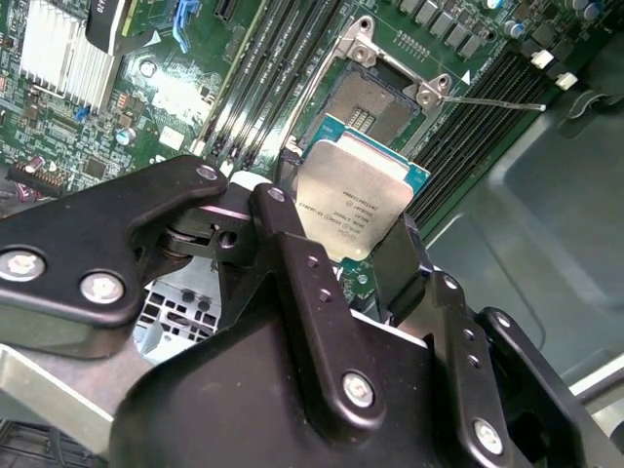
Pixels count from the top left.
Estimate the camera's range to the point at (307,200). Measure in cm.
14.5
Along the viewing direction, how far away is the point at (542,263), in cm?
18.9
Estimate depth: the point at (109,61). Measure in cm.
21.0
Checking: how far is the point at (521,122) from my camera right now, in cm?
23.5
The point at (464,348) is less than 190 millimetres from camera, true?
yes
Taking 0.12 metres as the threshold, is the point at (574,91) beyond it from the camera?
yes
